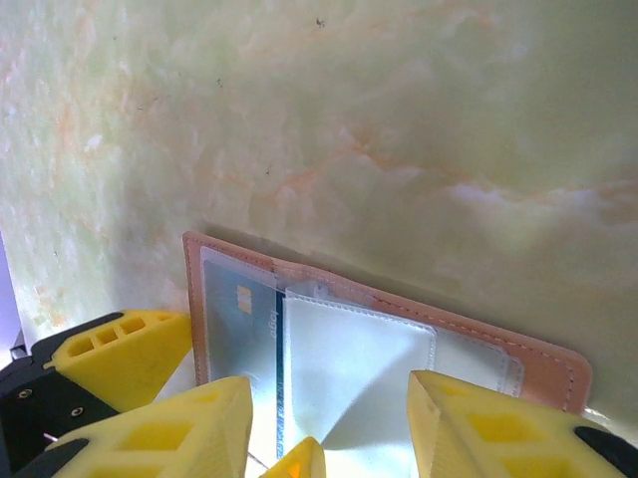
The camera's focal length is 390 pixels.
the surface at (x=574, y=161) z-depth (centimetres)	9
the surface at (x=280, y=462) depth (from camera) (centimetres)	13
the surface at (x=390, y=256) observed depth (centimetres)	12
the surface at (x=22, y=76) camera range (centimetres)	30
depth of the surface at (x=382, y=457) (centimetres)	13
nearer of the surface at (x=347, y=256) and the surface at (x=534, y=97)	surface at (x=534, y=97)
3D dist the surface at (x=347, y=256) to the surface at (x=574, y=161) (centimetres)	7
